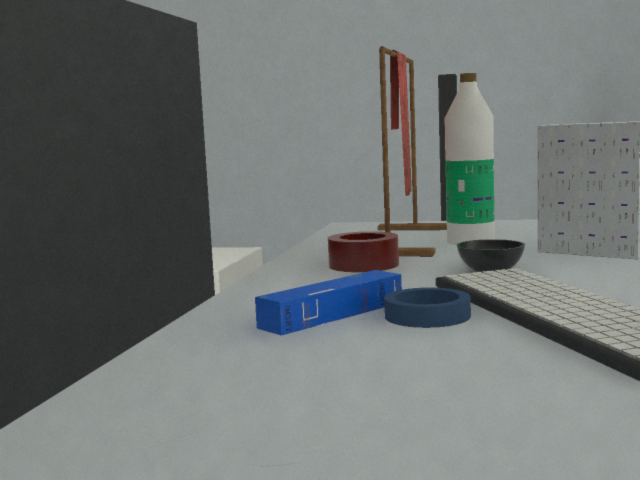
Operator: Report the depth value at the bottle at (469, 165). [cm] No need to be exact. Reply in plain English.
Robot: Estimated at 136 cm.
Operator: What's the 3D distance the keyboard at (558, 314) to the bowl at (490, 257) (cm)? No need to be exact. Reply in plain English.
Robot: My estimate is 29 cm.
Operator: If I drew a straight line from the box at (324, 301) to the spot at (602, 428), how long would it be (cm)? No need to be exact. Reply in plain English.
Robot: I'd say 39 cm.
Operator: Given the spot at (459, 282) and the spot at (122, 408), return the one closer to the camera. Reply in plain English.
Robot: Pretty sure it's the spot at (122, 408).
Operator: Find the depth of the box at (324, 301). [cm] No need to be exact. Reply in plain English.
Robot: The camera is 88 cm from the box at (324, 301).
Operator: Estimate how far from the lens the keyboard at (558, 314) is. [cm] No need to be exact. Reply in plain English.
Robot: It's roughly 82 cm from the lens.
